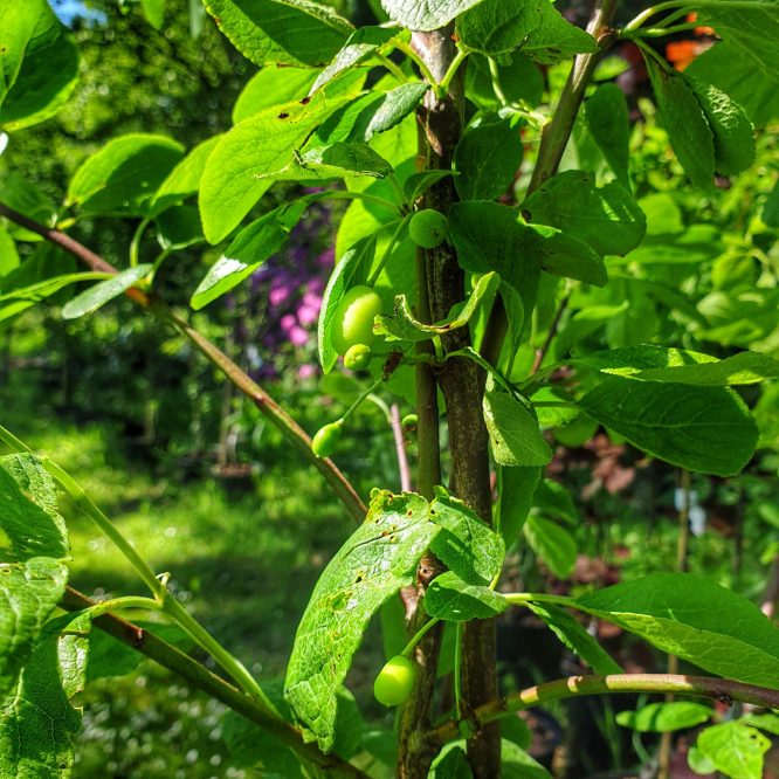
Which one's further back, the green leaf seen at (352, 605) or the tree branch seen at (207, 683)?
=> The tree branch is further away.
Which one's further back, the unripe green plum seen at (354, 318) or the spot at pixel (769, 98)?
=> The spot at pixel (769, 98) is further away.
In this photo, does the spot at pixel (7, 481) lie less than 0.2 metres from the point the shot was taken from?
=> Nope
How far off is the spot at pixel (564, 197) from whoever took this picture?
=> Close to 0.386 metres.
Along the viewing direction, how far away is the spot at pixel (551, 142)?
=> I'd estimate 0.399 metres.
